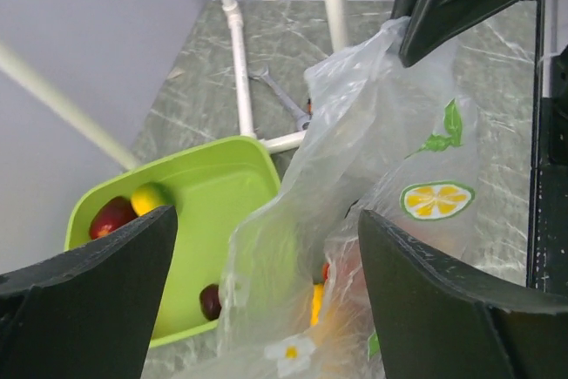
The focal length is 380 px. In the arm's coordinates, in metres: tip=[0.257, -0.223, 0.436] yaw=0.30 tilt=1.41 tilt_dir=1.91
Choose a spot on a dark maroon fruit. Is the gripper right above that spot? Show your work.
Dark maroon fruit: at (207, 302)
Spot straight below the gripper: (335, 302)
Offset right in the picture ≈ -0.204 m
Offset up in the picture ≈ 0.041 m
Picture right, in the arm's axes = (cos(yaw), sin(yaw)) = (cos(0.30), sin(0.30)) = (0.955, 0.296)
Picture up, in the arm's axes = (-sin(yaw), cos(yaw)) = (-0.296, 0.955)
Move = offset right × picture right + offset up × picture up = -0.204 × (0.955, 0.296) + 0.041 × (-0.296, 0.955) = (-0.207, -0.021) m
New position = tip + move = (0.257, -0.223) + (-0.207, -0.021) = (0.050, -0.244) m
Length of the move = √((-0.207)² + (-0.021)²) = 0.208 m
Lined up (within 0.02 m)? 0.208 ≥ 0.02, so no
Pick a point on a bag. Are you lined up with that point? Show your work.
Bag: at (387, 156)
Spot straight below the gripper: (335, 302)
Offset right in the picture ≈ 0.055 m
Offset up in the picture ≈ 0.099 m
Picture right, in the arm's axes = (cos(yaw), sin(yaw)) = (cos(0.30), sin(0.30)) = (0.955, 0.296)
Picture up, in the arm's axes = (-sin(yaw), cos(yaw)) = (-0.296, 0.955)
Move = offset right × picture right + offset up × picture up = 0.055 × (0.955, 0.296) + 0.099 × (-0.296, 0.955) = (0.023, 0.111) m
New position = tip + move = (0.257, -0.223) + (0.023, 0.111) = (0.280, -0.112) m
Length of the move = √(0.023² + 0.111²) = 0.113 m
Lined up (within 0.02 m)? 0.113 ≥ 0.02, so no
